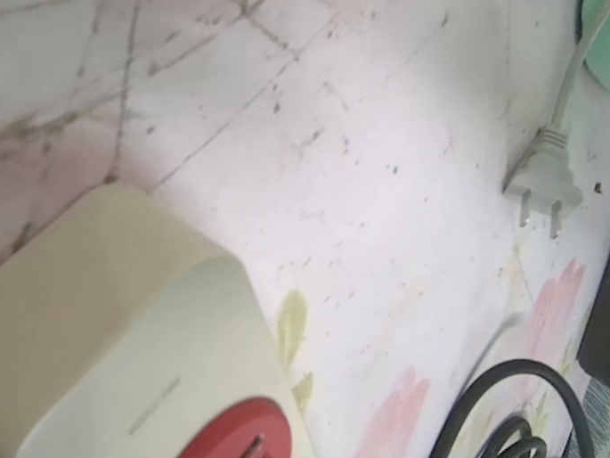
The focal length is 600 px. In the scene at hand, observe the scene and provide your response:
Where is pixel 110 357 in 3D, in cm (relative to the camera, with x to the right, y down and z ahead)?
(-2.7, 1.6, 8.3)

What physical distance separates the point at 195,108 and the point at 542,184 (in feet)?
0.618

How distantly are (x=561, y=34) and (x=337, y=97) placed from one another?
6.05 inches

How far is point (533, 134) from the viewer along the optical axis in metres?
0.276

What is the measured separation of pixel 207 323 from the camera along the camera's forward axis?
0.096 meters

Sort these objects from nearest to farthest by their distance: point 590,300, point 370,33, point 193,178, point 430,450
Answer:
point 193,178
point 370,33
point 430,450
point 590,300

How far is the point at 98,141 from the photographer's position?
10.2 cm

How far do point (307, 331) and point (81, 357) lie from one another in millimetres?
104

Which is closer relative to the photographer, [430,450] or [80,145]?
[80,145]

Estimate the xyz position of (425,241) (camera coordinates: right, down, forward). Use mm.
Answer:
(43, 3, 223)

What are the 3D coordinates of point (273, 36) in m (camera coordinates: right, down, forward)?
(-0.007, -0.039, 0.126)

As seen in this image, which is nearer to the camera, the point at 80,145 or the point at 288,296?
the point at 80,145

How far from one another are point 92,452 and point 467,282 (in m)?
0.213

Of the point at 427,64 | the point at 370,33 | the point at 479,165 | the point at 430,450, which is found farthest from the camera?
the point at 430,450

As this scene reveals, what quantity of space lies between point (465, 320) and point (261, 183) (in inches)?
6.86

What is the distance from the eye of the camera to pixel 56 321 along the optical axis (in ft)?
0.284

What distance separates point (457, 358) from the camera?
11.63 inches

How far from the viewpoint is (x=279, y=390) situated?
11.7 centimetres

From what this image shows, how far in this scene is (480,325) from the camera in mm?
306

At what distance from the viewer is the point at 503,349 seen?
35.3 cm

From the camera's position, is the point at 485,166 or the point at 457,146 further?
the point at 485,166

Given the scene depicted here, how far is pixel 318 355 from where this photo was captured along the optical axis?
0.624 feet
